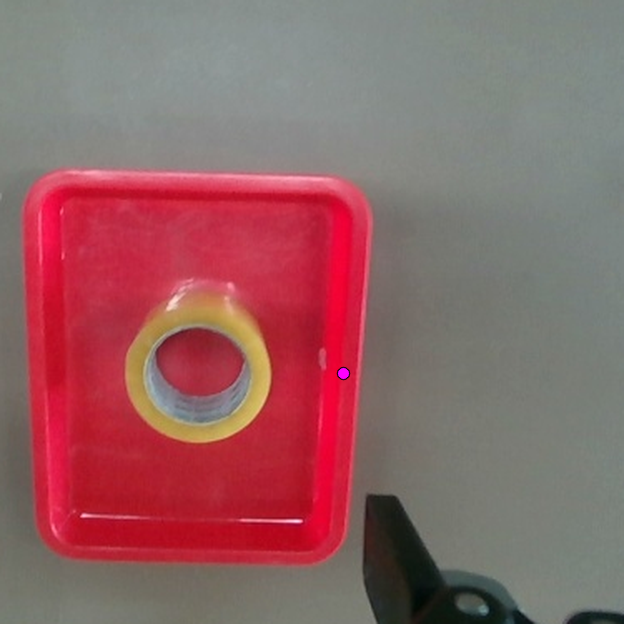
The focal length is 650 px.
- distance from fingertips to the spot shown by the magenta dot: 14.9 in
